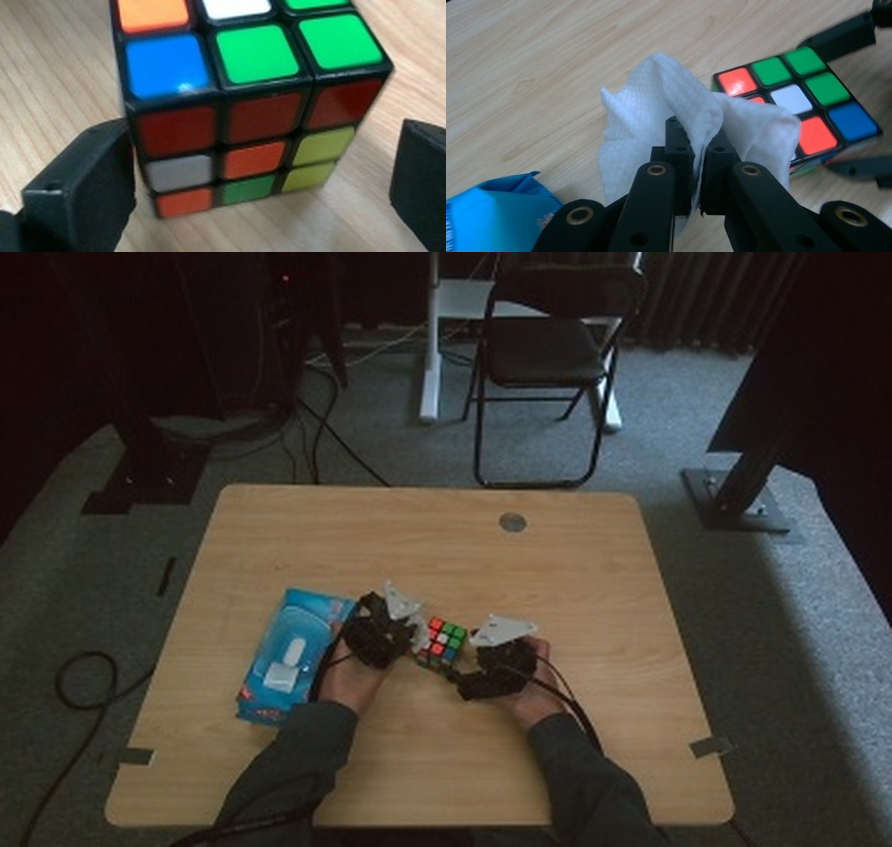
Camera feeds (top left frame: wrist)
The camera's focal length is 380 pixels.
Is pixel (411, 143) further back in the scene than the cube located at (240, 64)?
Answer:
yes
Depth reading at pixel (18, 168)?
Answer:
roughly 122 mm
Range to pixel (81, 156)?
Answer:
roughly 72 mm
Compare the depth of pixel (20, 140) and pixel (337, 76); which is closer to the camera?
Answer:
pixel (337, 76)
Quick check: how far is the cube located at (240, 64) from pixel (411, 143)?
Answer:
roughly 48 mm
